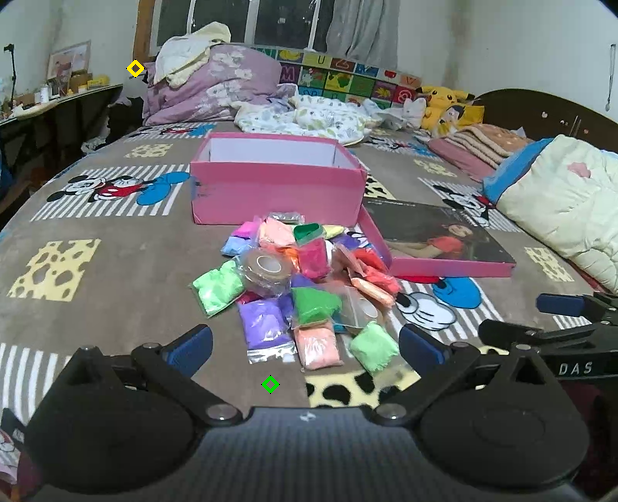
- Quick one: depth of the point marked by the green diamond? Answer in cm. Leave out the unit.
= 25.9
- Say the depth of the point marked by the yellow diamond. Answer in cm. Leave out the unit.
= 137.0
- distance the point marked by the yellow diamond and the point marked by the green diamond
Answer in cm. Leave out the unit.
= 209.8
